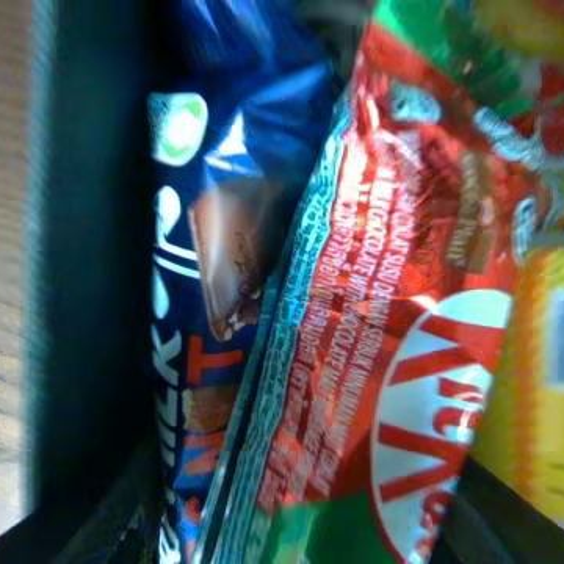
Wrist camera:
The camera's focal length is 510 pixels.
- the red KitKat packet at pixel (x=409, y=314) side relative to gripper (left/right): right
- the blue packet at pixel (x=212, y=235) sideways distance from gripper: left: 1.0 centimeters
